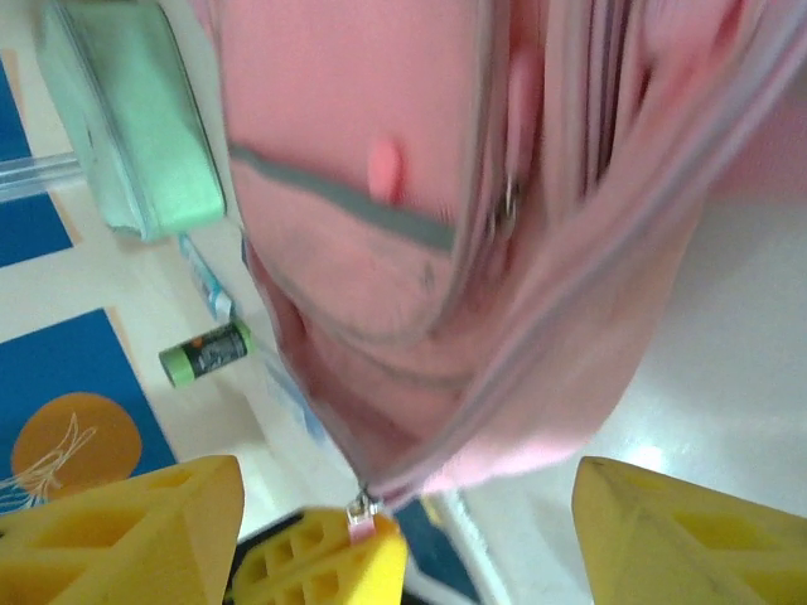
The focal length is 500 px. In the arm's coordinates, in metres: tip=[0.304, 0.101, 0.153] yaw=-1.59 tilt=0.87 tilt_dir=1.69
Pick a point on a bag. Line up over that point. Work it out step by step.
Bag: at (472, 182)
Spot straight below the gripper: (608, 336)
Error right in the picture: about -0.045 m
Error up in the picture: about 0.032 m
Picture right, in the arm's axes = (cos(yaw), sin(yaw)) = (cos(-1.59), sin(-1.59)) = (-0.019, -1.000)
Picture up, in the arm's axes = (-sin(yaw), cos(yaw)) = (1.000, -0.019)
Move = error right * picture right + error up * picture up = -0.045 * (-0.019, -1.000) + 0.032 * (1.000, -0.019) = (0.033, 0.044) m
New position = tip + move = (0.304, 0.101) + (0.033, 0.044) = (0.337, 0.145) m
Distance to move = sqrt(0.033^2 + 0.044^2) = 0.055 m
Lined up before moving (within 0.02 m)? 0.055 >= 0.02, so no
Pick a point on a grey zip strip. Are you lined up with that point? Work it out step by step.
Grey zip strip: at (433, 233)
Spot straight below the gripper: (608, 336)
Error right in the picture: about -0.058 m
Error up in the picture: about 0.012 m
Picture right, in the arm's axes = (cos(yaw), sin(yaw)) = (cos(-1.59), sin(-1.59)) = (-0.019, -1.000)
Picture up, in the arm's axes = (-sin(yaw), cos(yaw)) = (1.000, -0.019)
Move = error right * picture right + error up * picture up = -0.058 * (-0.019, -1.000) + 0.012 * (1.000, -0.019) = (0.013, 0.058) m
New position = tip + move = (0.304, 0.101) + (0.013, 0.058) = (0.317, 0.159) m
Distance to move = sqrt(0.013^2 + 0.058^2) = 0.059 m
Lined up (within 0.02 m)? 0.059 >= 0.02, so no
